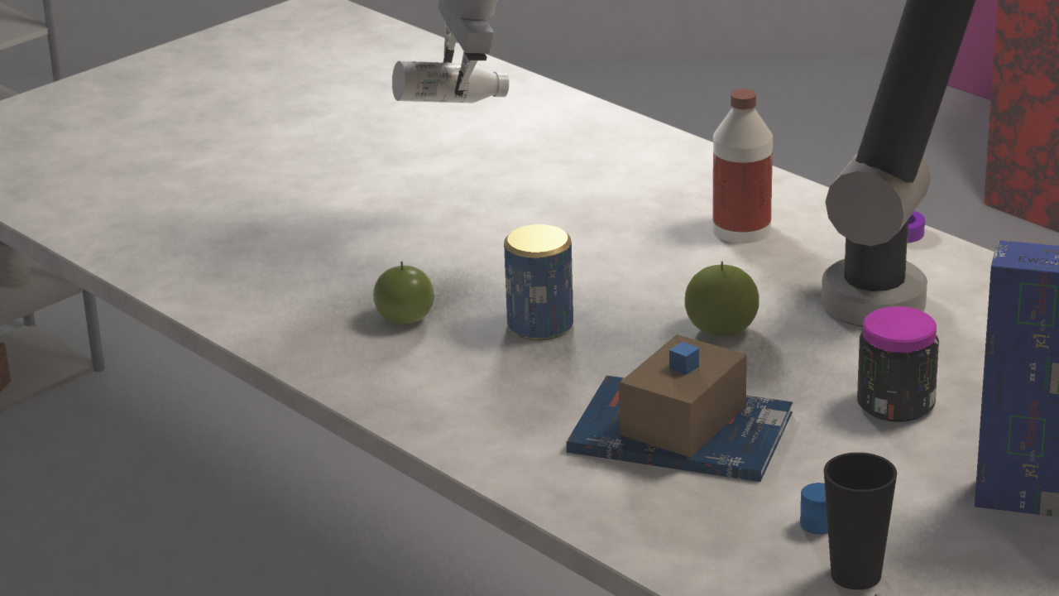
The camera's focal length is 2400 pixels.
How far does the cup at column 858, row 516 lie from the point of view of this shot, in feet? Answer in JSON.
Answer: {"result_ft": 7.1}
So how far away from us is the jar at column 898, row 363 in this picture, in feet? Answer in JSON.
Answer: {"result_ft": 8.0}
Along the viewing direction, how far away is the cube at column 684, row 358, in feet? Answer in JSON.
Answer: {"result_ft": 7.9}
